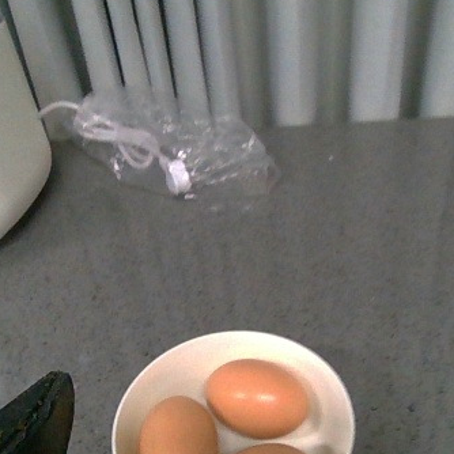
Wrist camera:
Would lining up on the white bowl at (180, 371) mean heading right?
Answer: no
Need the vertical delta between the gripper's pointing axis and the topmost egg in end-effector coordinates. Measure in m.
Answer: It's 0.127 m down.
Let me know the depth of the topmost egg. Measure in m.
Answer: It's 0.279 m away.
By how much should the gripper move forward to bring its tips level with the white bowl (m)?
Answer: Approximately 0.153 m.
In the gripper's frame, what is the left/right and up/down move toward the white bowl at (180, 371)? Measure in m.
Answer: Go 0.040 m left and 0.128 m down.
